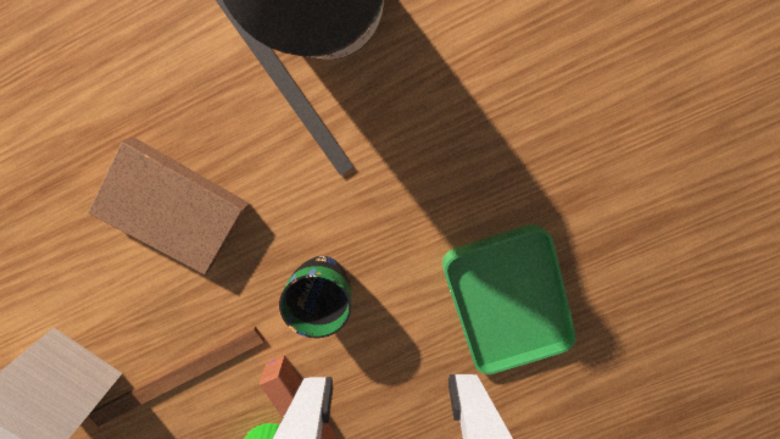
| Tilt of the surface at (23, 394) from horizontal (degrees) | 90° |
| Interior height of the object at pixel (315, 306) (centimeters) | 4 centimeters |
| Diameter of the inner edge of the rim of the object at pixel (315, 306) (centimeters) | 4 centimeters |
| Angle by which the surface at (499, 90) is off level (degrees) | 0° |
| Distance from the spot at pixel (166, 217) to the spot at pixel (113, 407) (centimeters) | 18 centimeters |
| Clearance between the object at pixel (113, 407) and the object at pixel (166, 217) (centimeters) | 6 centimeters |
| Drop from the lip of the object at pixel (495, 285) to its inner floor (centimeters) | 1 centimeter |
